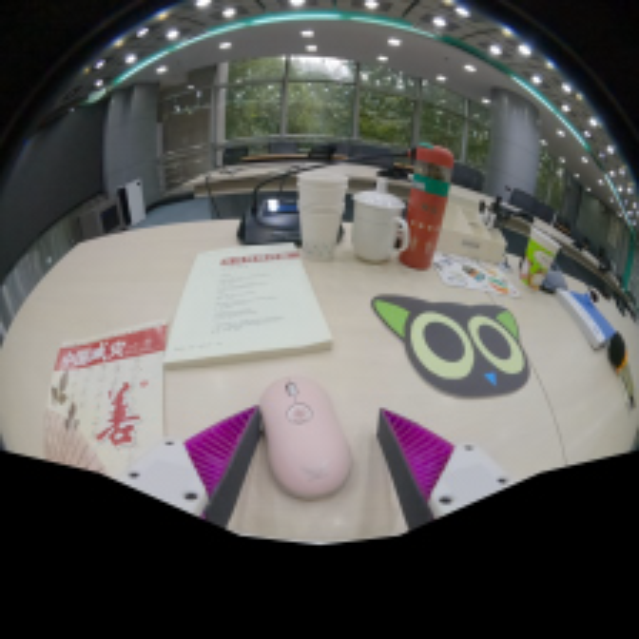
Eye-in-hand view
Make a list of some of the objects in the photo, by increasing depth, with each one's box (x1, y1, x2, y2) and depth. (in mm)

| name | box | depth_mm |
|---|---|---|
| pink computer mouse | [260, 377, 351, 499] | 142 |
| black cat face mousepad | [371, 297, 531, 399] | 263 |
| white paper booklet | [165, 242, 331, 368] | 297 |
| red bottle | [399, 143, 454, 271] | 300 |
| white paper cup | [300, 205, 342, 262] | 368 |
| white mug | [351, 211, 411, 262] | 384 |
| sticker sheet | [434, 254, 519, 297] | 432 |
| beige tissue box | [436, 200, 505, 262] | 459 |

